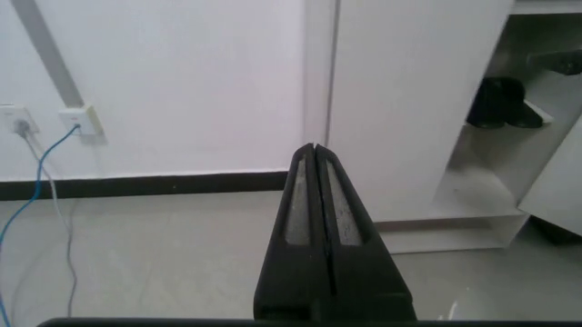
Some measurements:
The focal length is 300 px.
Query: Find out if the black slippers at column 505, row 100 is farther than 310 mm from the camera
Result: yes
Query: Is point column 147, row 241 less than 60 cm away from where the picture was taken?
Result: no
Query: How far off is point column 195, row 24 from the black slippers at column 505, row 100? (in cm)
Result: ~63.9 cm
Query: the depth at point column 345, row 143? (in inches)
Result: ~19.6 in
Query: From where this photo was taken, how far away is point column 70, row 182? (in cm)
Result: ~79.0 cm
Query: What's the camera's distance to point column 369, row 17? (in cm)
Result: ~38.0 cm
